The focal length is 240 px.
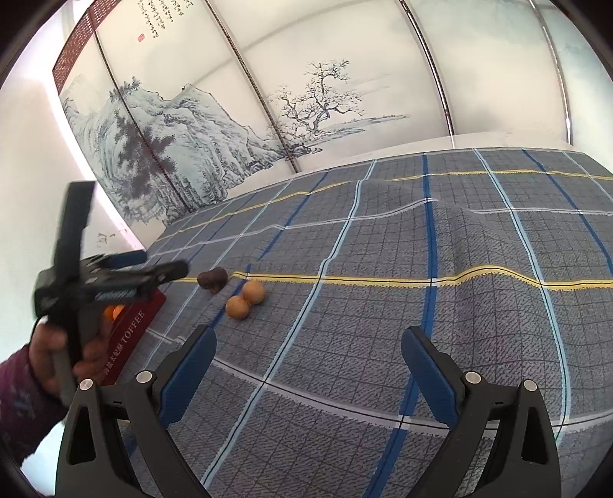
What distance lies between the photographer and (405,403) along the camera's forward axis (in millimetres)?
110

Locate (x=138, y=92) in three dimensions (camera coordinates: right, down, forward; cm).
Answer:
(-63.7, -63.1, 54.2)

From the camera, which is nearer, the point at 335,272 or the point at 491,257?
the point at 491,257

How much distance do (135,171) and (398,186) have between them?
1.039 metres

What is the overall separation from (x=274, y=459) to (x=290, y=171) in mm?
745

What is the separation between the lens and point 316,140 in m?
0.637

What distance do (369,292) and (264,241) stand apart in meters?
0.201

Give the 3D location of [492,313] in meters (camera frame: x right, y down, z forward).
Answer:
(0.125, 0.037, 0.121)

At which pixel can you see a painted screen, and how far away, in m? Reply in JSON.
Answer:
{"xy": [306, 95], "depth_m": 0.549}

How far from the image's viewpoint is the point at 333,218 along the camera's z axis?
31.4 centimetres

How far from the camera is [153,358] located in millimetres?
236

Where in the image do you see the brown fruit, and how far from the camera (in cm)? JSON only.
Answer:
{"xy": [213, 278], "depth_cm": 27.7}

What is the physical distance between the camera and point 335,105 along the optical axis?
1.800ft

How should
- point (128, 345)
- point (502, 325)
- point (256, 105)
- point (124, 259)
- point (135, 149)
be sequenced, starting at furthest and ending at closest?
point (135, 149) > point (256, 105) > point (128, 345) > point (124, 259) > point (502, 325)

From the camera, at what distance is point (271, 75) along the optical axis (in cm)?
52.3

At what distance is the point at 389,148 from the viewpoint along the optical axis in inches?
18.92

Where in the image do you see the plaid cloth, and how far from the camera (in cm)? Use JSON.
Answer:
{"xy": [421, 306], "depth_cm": 15.7}

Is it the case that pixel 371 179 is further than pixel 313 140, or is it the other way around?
pixel 313 140

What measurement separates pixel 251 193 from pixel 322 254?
1.393 feet

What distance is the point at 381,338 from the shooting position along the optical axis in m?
0.153
